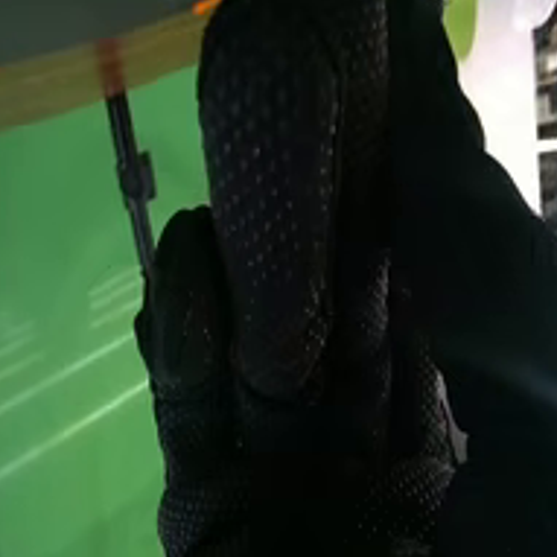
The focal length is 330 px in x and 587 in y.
the spot at 33,424 depth:
112.1 cm
estimated depth of the spot at 118,126:
37.1 cm
range to the spot at 56,497:
117.6 cm
